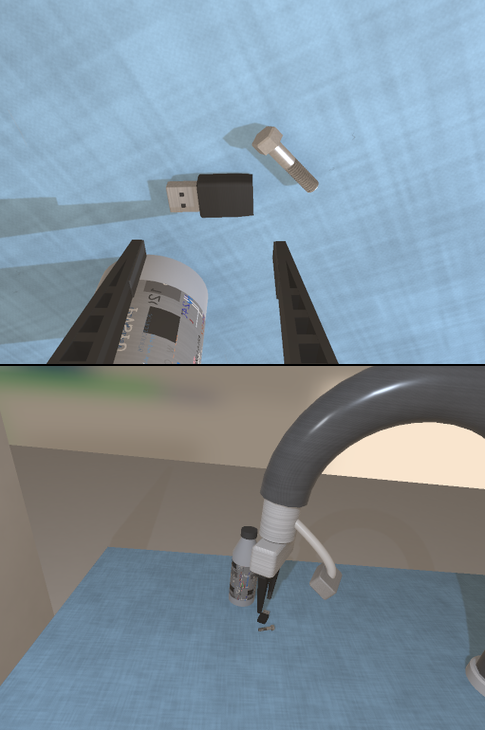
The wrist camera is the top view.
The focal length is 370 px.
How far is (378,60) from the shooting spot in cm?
11.9

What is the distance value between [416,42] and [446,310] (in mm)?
138

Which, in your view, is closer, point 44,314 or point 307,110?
point 307,110

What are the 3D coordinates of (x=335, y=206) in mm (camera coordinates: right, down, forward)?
(38, 10, 151)

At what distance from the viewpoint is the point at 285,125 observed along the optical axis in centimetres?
13.2

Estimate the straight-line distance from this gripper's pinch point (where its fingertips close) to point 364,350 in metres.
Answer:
0.134

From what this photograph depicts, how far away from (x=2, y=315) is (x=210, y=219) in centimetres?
13.0

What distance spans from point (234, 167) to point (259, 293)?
0.240 feet

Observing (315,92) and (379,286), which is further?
(379,286)

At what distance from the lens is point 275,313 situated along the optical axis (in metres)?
0.189

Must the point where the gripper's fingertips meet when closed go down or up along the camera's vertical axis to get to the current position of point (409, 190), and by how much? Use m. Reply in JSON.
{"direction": "up", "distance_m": 0.019}

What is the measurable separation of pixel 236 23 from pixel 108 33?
4.0 centimetres

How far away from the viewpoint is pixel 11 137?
13.6 cm

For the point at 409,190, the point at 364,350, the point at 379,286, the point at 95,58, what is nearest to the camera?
the point at 95,58

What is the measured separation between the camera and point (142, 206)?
0.500 feet

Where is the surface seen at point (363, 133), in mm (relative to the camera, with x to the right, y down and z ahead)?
(44, -17, 133)

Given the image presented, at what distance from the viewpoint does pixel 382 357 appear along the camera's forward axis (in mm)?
209

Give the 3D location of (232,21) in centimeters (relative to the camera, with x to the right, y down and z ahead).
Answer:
(-0.3, -4.9, 11.3)

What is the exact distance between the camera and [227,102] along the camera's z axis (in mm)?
127

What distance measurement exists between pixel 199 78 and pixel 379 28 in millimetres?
59

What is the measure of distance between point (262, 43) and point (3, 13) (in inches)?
3.13

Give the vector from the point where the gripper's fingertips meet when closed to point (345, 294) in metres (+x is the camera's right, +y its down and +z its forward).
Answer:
(0.062, 0.033, 0.057)

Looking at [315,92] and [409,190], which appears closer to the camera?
[315,92]

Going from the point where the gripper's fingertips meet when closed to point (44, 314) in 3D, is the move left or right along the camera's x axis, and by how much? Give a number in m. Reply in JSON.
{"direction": "left", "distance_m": 0.092}

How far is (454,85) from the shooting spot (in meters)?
0.123

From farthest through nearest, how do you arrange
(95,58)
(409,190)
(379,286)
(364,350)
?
(364,350), (379,286), (409,190), (95,58)

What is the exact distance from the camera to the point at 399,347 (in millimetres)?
204
